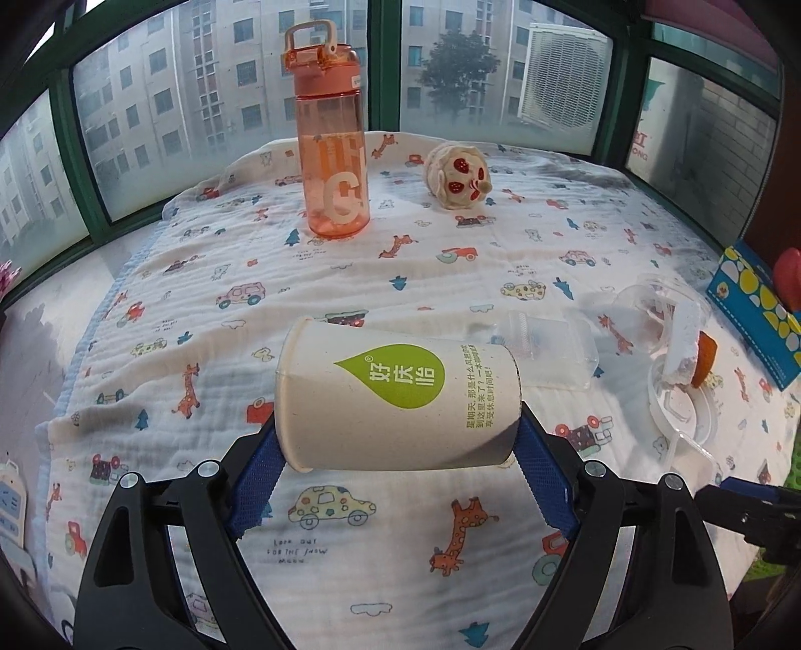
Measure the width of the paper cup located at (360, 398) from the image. 4.9 cm
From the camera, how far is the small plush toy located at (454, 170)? 33.9 cm
